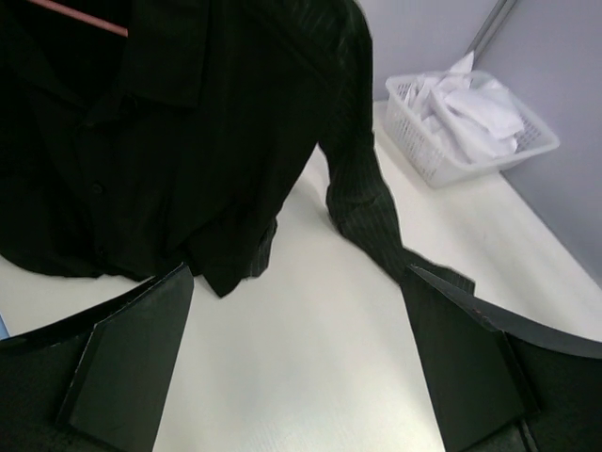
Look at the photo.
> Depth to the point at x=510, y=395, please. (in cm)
7.5 centimeters.
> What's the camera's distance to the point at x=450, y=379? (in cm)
10.5 centimeters.
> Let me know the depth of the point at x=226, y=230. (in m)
0.452 meters.
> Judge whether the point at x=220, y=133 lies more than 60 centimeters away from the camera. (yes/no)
No.
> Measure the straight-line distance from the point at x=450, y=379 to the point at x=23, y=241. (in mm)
500 millimeters.
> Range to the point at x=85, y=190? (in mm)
410 millimeters.
